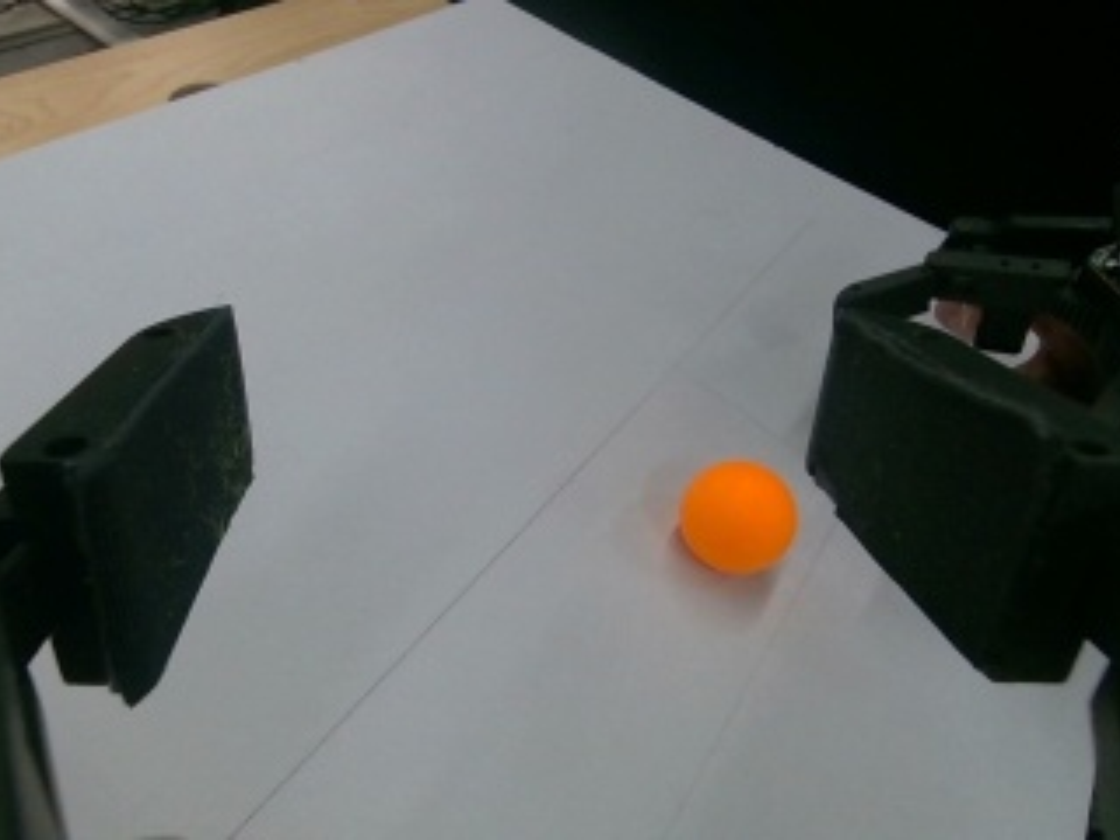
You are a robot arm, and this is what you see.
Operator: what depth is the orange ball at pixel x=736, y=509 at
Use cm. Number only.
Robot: 25.7
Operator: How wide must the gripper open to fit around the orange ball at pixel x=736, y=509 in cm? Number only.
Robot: 3.9
